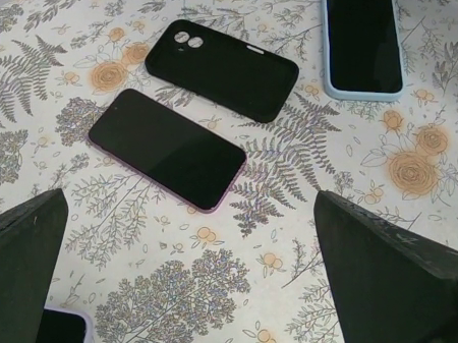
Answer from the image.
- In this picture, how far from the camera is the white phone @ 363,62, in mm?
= 438
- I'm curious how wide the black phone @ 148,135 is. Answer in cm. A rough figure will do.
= 7
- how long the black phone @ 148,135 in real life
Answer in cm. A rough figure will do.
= 14
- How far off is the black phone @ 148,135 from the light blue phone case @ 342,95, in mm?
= 195
